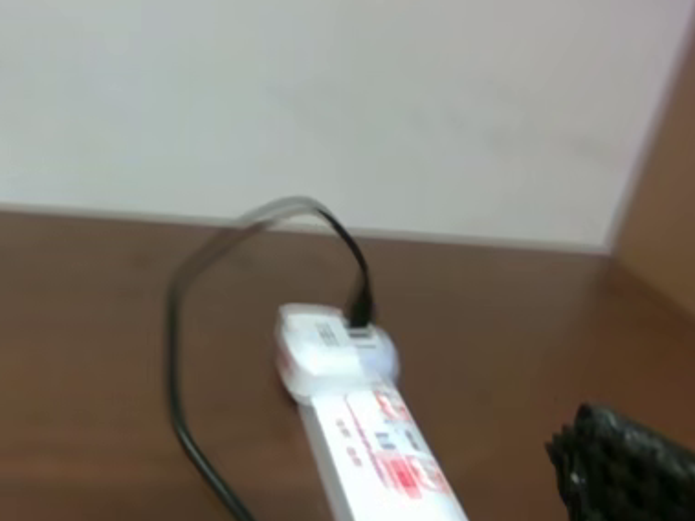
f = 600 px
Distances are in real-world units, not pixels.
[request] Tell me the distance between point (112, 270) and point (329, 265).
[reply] About 20.5 cm, straight-line.
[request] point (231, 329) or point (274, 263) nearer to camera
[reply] It's point (231, 329).
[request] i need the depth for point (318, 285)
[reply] Approximately 53.9 cm.
